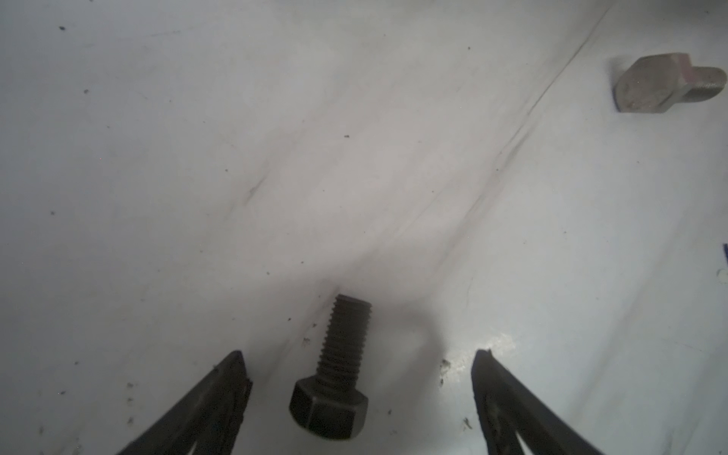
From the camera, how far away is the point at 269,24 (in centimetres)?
11.1

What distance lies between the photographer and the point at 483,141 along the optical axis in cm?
11.8

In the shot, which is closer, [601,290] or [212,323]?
[212,323]

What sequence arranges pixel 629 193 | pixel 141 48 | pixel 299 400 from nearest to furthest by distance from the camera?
1. pixel 299 400
2. pixel 141 48
3. pixel 629 193

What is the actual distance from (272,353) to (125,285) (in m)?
0.059

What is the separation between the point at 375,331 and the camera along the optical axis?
10.4 cm

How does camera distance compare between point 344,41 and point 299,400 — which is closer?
point 299,400

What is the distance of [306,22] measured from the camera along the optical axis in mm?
113

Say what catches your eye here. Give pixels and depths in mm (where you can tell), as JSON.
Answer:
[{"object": "stubby black bolt", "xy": [331, 374], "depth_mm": 85}, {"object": "silver bolt", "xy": [665, 84]}]

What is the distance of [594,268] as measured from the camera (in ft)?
0.390

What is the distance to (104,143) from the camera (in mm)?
98

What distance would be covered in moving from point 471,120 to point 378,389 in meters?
0.117

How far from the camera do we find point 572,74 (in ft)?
0.419

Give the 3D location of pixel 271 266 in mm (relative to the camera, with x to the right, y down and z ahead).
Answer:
(-35, 16, 101)

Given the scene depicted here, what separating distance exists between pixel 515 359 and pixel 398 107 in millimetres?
115

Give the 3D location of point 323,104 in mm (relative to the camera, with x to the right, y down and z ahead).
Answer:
(-16, -48, 110)

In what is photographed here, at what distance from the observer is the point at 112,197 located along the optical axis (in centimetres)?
9.7

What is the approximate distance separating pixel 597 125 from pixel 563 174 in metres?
0.032
